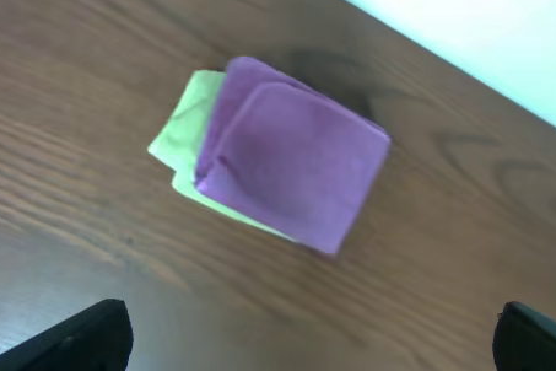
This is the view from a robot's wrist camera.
**Question:** How far is the cloth seen at [293, 152] in front of your fingers, counting only the gripper's forward direction?
(A) 17.4 inches (B) 9.1 inches
**Answer:** (B)

**Question:** Looking at the image, is the cloth seen at [293, 152] situated on the gripper's left or right?
(A) left (B) right
**Answer:** (A)

